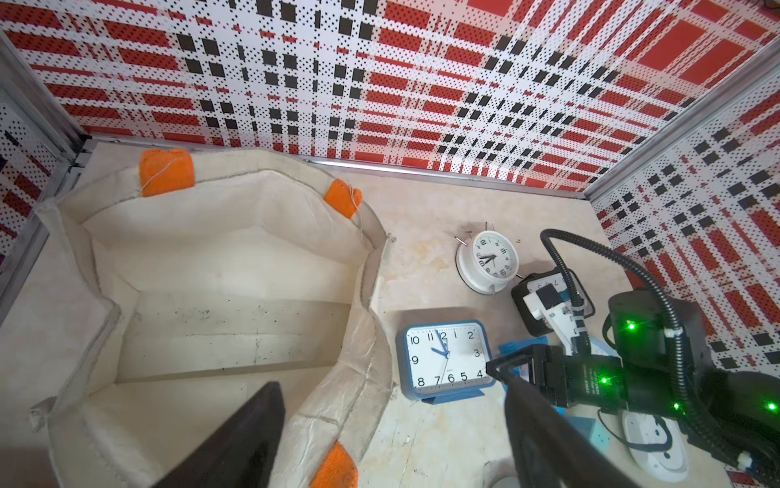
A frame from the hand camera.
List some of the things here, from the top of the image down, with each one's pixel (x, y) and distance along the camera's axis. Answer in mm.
white round clock: [488, 262], 528 mm
white fabric bin: [213, 291], 408 mm
blue square clock: [439, 363], 420 mm

